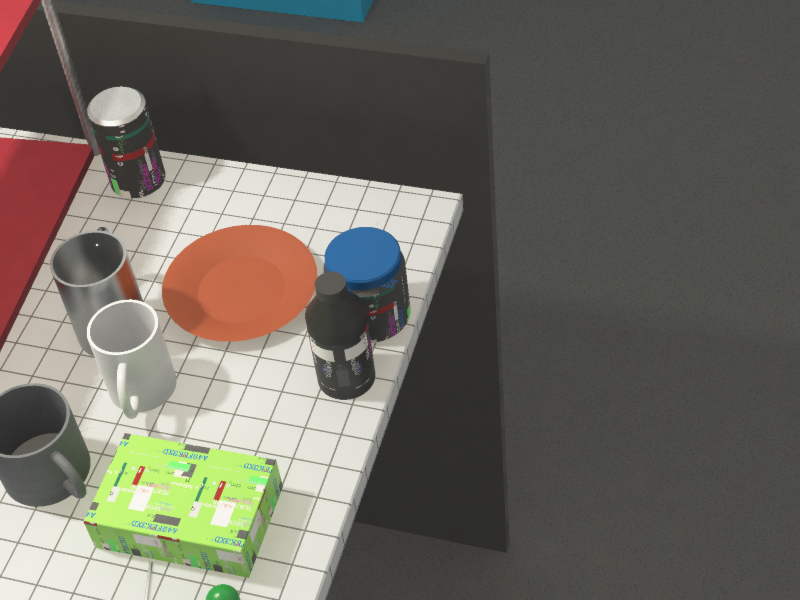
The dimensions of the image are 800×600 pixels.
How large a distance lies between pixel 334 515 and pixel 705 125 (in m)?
1.90

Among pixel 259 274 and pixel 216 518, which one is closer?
pixel 216 518

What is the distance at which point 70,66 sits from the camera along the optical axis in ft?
5.39

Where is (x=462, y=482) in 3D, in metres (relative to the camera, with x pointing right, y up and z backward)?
(0.099, -0.289, -2.276)

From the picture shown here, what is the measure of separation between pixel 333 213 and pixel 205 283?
17.2 centimetres

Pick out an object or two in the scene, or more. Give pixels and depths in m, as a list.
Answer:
- jar (373, 277): 1.444 m
- plate (239, 283): 1.582 m

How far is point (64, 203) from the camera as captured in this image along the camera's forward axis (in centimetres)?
167.6

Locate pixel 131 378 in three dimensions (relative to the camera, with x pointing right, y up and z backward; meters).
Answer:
(-0.269, -0.079, -1.438)

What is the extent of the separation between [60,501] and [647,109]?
198.0 centimetres

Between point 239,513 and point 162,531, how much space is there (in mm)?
72

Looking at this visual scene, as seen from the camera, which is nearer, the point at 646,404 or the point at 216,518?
the point at 216,518

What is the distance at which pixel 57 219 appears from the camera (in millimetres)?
1659

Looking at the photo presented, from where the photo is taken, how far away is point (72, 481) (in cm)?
135.7

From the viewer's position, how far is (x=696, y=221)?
286.2cm

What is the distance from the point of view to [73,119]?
1.88 metres

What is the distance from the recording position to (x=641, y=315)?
2714mm

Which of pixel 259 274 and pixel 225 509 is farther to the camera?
pixel 259 274

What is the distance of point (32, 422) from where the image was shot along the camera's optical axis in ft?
4.75
